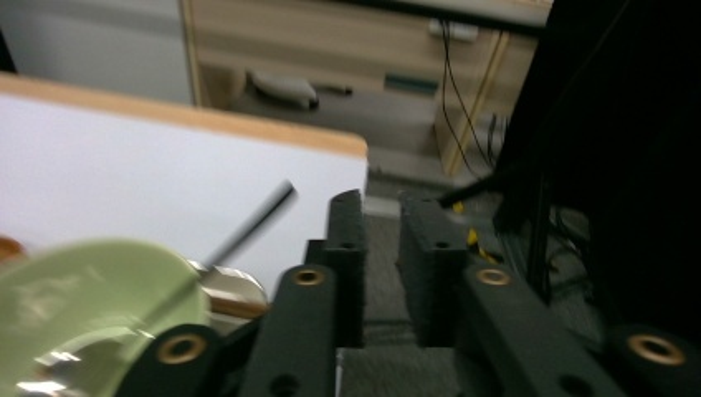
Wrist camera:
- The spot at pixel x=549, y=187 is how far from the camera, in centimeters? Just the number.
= 113.3
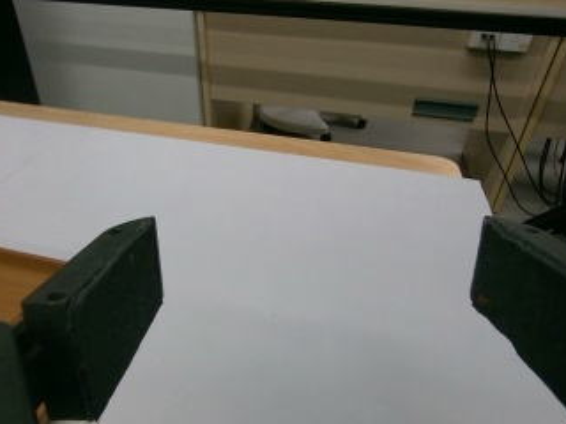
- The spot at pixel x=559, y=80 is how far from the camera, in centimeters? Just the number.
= 115.9
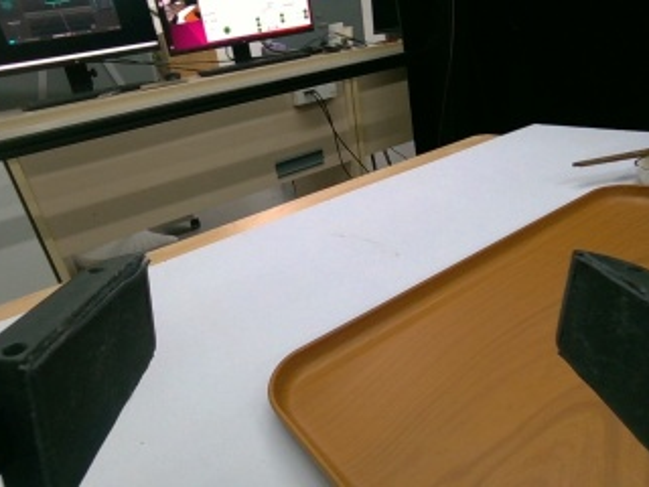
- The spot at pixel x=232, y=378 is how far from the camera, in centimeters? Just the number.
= 26.2
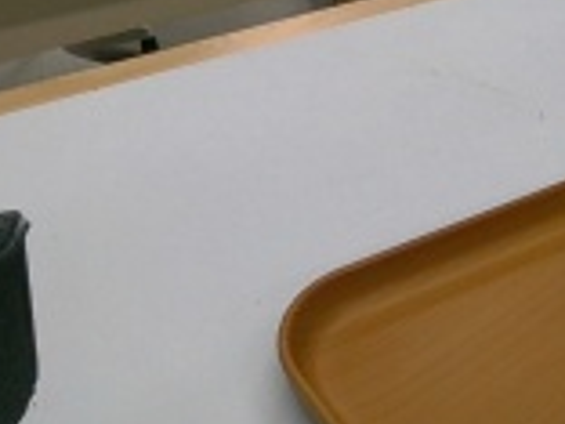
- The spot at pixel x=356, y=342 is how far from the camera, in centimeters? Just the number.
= 22.5
